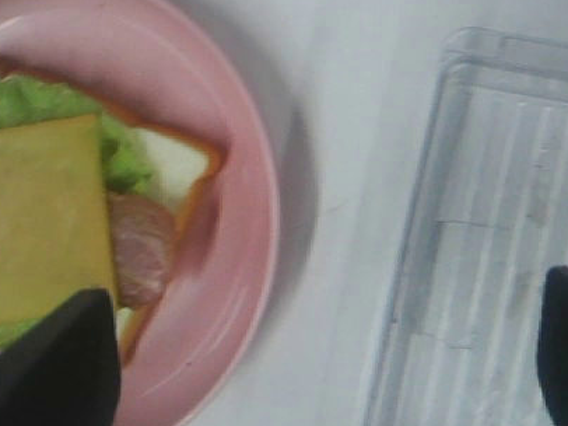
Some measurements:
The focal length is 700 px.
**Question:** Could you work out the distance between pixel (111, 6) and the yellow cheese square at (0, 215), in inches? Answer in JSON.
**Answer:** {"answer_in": 3.9}

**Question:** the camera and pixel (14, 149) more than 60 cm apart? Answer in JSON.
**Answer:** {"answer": false}

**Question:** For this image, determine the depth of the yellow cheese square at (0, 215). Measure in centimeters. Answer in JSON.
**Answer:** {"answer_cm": 30.2}

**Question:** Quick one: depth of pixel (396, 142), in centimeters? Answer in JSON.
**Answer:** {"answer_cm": 30.3}

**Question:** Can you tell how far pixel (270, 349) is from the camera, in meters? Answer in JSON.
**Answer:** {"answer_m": 0.323}

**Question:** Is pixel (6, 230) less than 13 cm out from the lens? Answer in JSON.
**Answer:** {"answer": false}

